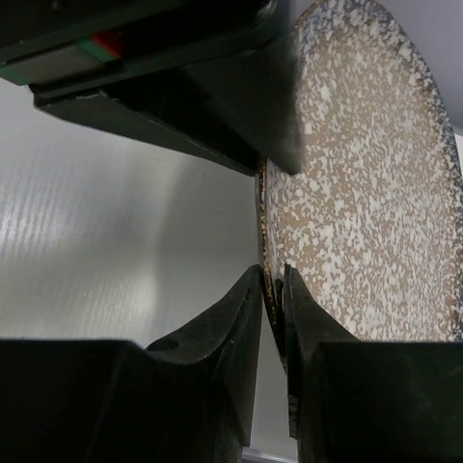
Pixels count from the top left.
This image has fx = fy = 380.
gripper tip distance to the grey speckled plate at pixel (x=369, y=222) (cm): 8.7
